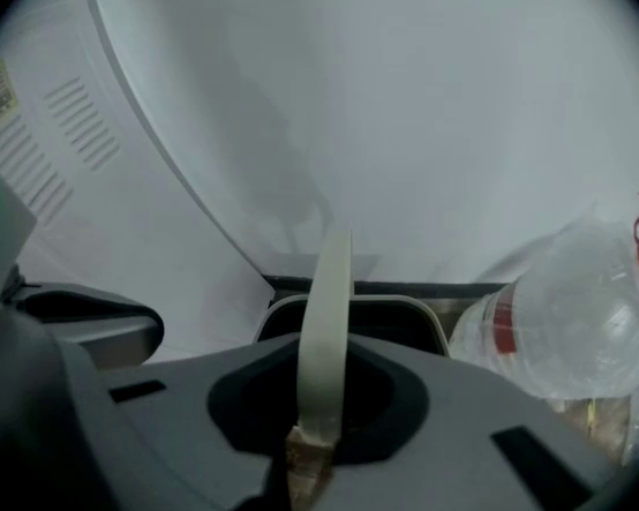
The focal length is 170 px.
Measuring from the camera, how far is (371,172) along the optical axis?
0.198 m

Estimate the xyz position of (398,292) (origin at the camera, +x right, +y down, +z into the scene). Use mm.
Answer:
(234, 111, 485)

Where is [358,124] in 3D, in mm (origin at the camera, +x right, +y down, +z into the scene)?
(41, -138, 151)

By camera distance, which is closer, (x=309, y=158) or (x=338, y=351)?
(x=338, y=351)

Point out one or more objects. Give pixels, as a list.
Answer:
- container (407, 324)

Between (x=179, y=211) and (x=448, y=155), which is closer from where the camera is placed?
(x=448, y=155)

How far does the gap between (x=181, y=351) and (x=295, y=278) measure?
1.103ft

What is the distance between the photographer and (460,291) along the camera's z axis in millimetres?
435

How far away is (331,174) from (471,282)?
0.479 metres

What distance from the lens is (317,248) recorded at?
364 mm

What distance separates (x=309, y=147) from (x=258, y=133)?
0.064 meters

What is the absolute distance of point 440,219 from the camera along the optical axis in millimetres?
241

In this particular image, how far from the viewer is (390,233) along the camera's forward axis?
290mm

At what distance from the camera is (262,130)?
0.169m

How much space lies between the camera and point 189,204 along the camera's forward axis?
0.839 ft

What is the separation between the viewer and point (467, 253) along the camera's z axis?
0.963 feet

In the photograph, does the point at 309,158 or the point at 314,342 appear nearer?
the point at 314,342

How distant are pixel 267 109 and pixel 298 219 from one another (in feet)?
0.581
